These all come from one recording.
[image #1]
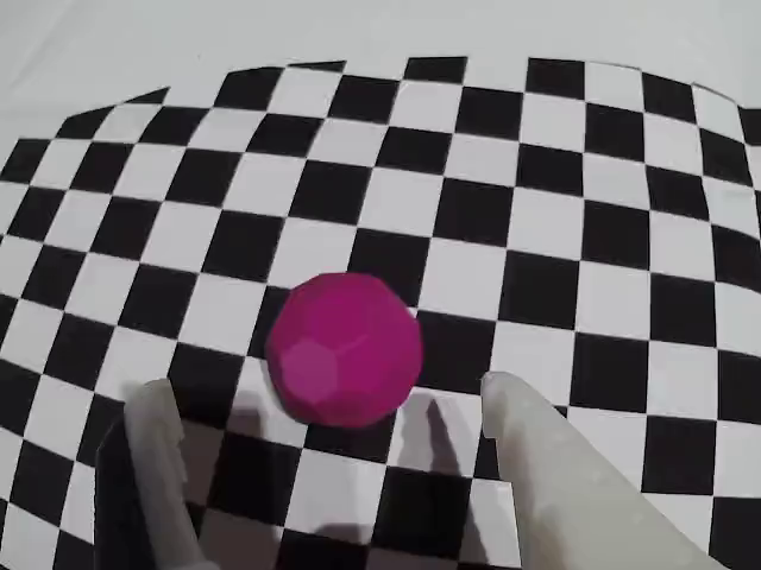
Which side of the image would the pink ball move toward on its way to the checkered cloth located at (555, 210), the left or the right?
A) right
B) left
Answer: A
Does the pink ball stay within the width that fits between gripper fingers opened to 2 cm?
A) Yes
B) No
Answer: B
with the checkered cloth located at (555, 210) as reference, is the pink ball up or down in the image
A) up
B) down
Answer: B
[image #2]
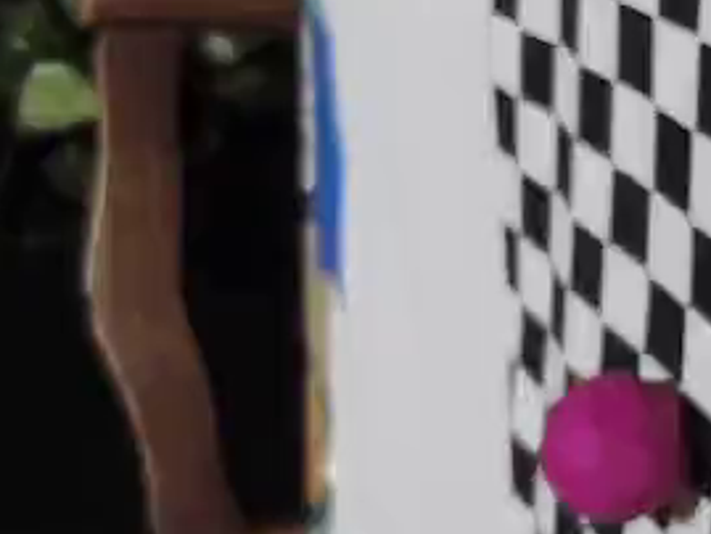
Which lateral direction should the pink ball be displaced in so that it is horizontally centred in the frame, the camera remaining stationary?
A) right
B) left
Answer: B
